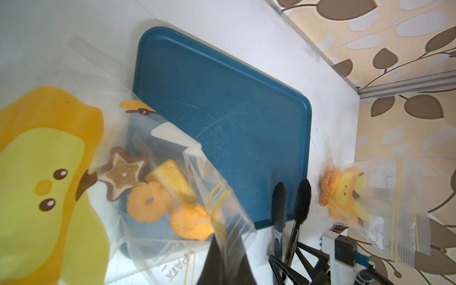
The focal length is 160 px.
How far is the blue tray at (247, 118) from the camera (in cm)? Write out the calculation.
True span ≈ 38.4 cm
Edges: (158, 27), (299, 182)
Span in the image = sqrt((299 - 158)^2 + (182 - 27)^2) = 210 px
Distance from the camera = focal length * true span / span in the image = 160 * 38.4 / 210 = 29.3 cm
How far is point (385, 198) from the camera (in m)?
0.319
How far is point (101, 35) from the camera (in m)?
0.170
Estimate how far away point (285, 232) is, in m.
0.360
